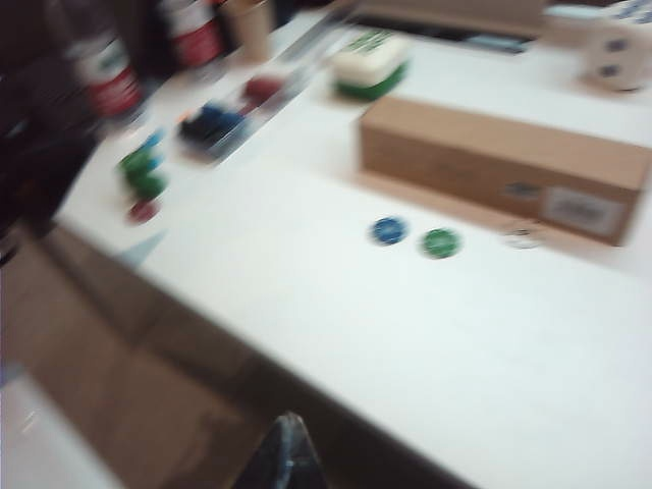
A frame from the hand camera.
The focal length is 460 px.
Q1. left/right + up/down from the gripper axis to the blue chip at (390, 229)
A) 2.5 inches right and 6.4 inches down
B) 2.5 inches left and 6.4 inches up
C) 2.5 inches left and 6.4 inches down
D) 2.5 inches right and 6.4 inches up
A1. A)

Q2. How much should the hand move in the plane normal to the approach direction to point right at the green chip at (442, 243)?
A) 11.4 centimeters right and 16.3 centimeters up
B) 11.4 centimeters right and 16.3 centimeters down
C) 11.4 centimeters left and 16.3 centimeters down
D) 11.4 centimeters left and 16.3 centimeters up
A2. B)

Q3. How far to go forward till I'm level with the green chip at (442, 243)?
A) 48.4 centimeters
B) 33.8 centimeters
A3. B)

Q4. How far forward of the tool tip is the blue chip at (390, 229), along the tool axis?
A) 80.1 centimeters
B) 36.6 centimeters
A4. B)

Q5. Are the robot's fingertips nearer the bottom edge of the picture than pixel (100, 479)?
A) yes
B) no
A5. B)

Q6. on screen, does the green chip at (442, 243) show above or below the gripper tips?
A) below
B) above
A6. B)

